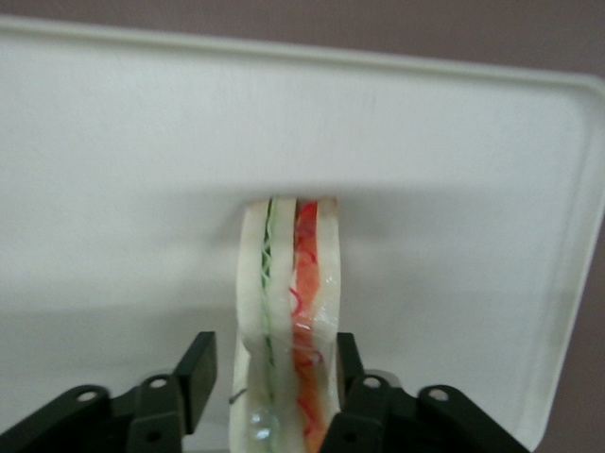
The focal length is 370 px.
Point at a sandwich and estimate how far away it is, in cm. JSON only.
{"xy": [274, 357], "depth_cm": 15.9}
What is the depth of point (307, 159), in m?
0.199
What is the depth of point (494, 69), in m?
0.199
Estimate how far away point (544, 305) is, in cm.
24.2
